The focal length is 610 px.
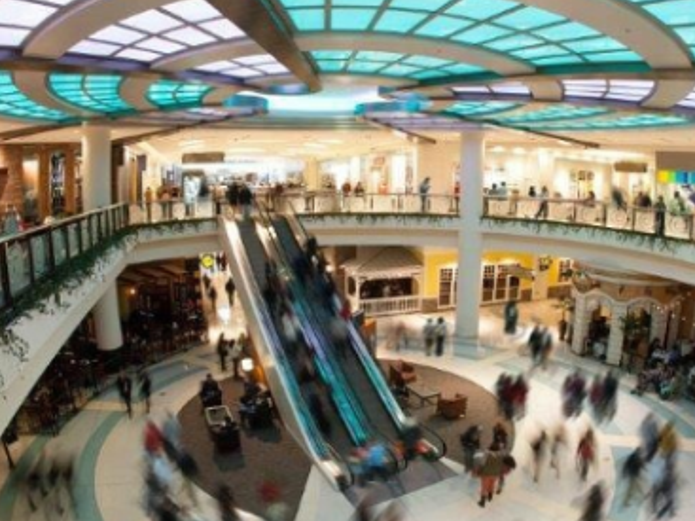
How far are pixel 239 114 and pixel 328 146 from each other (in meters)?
14.5

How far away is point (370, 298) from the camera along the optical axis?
26236 millimetres

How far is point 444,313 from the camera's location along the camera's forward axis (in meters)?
26.5

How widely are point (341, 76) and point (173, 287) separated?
1344 centimetres

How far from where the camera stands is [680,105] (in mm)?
13041

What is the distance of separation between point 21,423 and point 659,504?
14.3 meters

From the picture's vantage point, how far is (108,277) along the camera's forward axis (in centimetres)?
1399

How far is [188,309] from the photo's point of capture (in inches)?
944

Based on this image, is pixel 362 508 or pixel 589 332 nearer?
pixel 362 508

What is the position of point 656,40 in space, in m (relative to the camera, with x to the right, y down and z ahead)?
(4.25, -3.02, 8.10)

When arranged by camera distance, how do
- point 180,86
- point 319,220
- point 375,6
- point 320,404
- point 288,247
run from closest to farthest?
point 375,6
point 320,404
point 180,86
point 288,247
point 319,220

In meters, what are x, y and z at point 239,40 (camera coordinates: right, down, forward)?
(-1.82, -3.77, 10.76)

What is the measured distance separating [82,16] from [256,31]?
2170 mm

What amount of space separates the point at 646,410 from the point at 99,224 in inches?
573

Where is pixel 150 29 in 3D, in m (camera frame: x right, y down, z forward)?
(-2.94, -3.48, 9.56)

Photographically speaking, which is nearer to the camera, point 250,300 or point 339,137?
point 250,300

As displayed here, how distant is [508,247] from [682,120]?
25.8 ft

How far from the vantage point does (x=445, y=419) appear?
15.7m

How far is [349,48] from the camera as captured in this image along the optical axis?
11.3m

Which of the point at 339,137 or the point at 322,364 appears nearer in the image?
the point at 322,364

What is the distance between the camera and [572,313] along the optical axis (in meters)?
21.4

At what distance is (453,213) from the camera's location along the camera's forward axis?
75.4 ft

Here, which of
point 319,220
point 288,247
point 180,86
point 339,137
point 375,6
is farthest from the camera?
point 339,137
